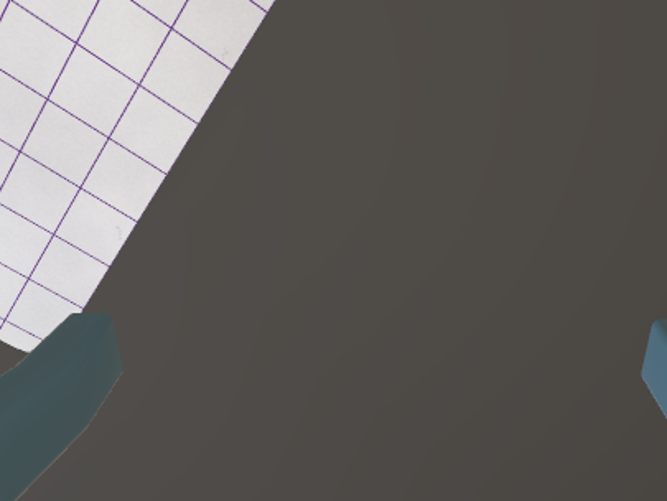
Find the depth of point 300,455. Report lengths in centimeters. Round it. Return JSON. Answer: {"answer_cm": 23}
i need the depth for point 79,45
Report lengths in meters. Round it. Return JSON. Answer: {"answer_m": 0.18}
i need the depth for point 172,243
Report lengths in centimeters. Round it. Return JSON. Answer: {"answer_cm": 20}
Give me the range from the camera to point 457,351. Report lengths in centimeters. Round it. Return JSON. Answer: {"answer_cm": 21}
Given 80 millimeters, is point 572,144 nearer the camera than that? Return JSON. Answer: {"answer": false}
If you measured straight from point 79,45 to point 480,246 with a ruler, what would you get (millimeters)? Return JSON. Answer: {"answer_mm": 125}
